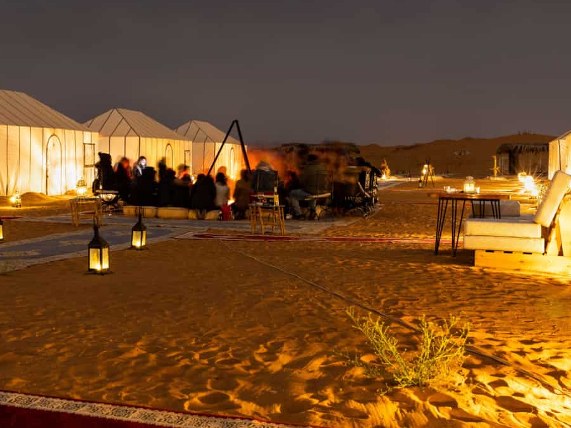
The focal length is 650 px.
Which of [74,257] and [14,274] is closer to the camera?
[14,274]

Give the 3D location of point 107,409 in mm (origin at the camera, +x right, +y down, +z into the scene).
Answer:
(-1010, 1101, 3634)

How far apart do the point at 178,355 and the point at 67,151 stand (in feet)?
78.5

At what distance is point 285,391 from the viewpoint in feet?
13.6

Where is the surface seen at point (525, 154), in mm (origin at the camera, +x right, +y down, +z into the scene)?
(18769, -4865, 55178)

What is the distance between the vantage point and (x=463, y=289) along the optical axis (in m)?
7.79

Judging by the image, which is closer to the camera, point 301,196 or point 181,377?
point 181,377

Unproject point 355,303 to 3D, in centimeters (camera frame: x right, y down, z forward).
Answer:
(69, 90, 691)

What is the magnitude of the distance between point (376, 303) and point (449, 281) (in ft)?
5.76

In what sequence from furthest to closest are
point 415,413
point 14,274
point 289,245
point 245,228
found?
point 245,228 → point 289,245 → point 14,274 → point 415,413

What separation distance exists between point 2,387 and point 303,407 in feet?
6.06

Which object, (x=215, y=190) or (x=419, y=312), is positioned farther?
(x=215, y=190)

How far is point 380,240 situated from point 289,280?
492cm

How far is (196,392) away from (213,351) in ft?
2.96

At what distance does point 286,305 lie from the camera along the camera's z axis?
677 centimetres

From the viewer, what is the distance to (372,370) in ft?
14.9

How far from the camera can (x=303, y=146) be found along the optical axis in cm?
1900

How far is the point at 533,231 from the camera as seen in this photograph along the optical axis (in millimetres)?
9159

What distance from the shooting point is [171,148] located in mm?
33912

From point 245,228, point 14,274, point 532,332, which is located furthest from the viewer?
point 245,228

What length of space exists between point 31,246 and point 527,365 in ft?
28.6

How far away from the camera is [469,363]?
4.88 meters

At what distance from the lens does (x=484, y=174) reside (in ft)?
199
